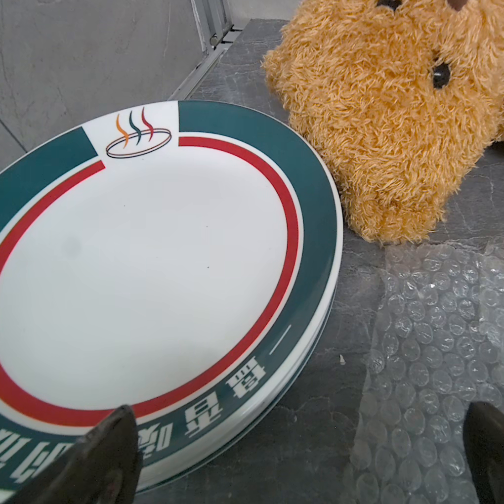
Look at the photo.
Gripper pointing at the plates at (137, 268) with under 4 centimetres of offset from its axis? (yes/no) no
Estimate how far from the lens the plates is. I need it in cm. 17.5 centimetres
